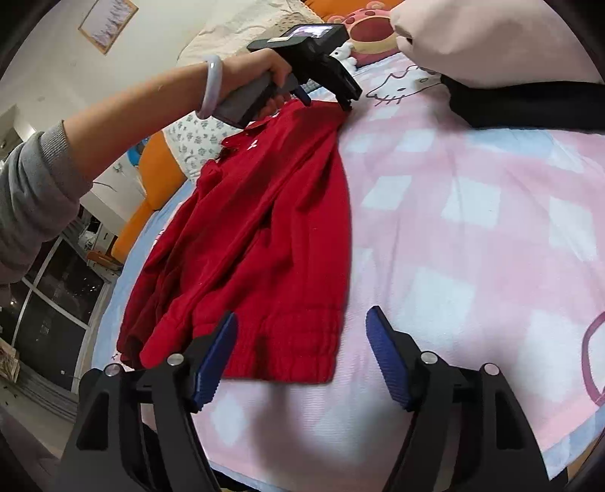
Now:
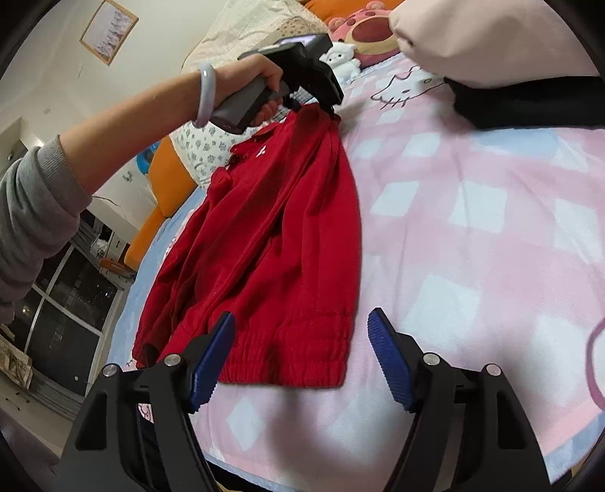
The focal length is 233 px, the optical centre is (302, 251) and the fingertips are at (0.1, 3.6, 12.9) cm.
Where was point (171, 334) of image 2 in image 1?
[155, 326]
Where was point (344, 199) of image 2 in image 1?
[335, 192]
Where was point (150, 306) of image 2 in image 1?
[135, 298]
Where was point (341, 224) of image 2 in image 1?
[331, 217]
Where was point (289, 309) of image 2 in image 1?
[276, 302]
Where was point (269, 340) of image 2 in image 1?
[255, 333]
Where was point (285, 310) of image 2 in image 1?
[272, 303]
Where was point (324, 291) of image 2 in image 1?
[313, 284]
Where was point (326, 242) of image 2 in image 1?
[315, 234]
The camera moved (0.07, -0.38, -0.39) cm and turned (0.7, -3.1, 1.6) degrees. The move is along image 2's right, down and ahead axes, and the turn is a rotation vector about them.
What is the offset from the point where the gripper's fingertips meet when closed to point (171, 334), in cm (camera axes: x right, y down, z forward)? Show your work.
Match in image 1: (155, 326)
Lens distortion: too large to triangulate
Depth ~ 23.3 cm
Right of the camera ~ -15.6 cm
Down from the camera ~ 10.0 cm
From the fingertips = (right, down, depth) - fingertips = (-15.6, 10.0, 23.3) - (0.1, 3.6, 12.9) = (-15.7, 6.4, 10.4) cm
Between the fingers? no
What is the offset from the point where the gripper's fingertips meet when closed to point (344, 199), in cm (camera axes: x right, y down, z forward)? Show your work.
Match in image 1: (335, 192)
Lens distortion: small
Without the rotation = (335, 192) rotated by (-0.7, 3.1, -1.6) degrees = (346, 193)
Disparity in y = 193 - 199 = -6 px, too small to triangulate
Depth ~ 19.3 cm
Right of the camera ~ 3.6 cm
Down from the camera ~ -4.4 cm
From the fingertips = (right, down, depth) - fingertips = (3.6, -4.4, 19.3) - (0.1, 3.6, 12.9) = (3.5, -8.0, 6.4) cm
Between the fingers? no
